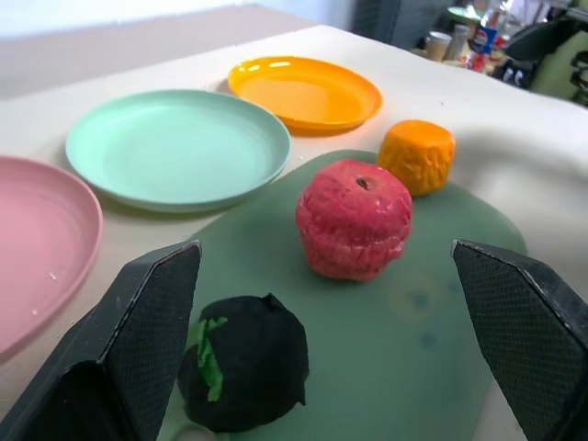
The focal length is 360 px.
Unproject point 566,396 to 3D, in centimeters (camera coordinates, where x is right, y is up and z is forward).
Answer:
(4.7, -3.0, 6.1)

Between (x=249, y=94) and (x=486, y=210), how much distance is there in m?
0.303

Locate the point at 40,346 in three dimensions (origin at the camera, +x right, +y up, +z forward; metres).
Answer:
(-0.134, -0.066, 0.191)

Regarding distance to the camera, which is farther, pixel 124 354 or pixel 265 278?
pixel 265 278

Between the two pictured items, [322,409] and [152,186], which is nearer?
[322,409]

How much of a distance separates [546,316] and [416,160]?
0.251 metres

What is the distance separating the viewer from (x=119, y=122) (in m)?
0.355

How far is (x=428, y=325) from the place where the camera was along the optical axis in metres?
0.231

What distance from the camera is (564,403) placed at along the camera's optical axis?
0.062 meters

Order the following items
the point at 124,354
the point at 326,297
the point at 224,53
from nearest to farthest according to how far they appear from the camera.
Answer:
the point at 124,354, the point at 326,297, the point at 224,53

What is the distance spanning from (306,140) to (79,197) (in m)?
0.228

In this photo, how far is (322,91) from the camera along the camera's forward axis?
0.499 m

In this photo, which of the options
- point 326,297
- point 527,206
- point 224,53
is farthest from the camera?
point 224,53

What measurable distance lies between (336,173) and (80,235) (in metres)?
0.176

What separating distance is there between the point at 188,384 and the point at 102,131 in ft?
0.917

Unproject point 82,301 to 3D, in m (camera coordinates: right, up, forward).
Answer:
(-0.125, -0.047, 0.214)

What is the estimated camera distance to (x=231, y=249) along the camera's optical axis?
25.9 cm

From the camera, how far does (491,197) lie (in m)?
0.352

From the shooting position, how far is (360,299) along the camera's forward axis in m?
0.239

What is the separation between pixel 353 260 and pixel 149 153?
221mm

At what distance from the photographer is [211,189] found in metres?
0.306

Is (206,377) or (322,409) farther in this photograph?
(322,409)

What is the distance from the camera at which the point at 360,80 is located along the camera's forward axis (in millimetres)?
509
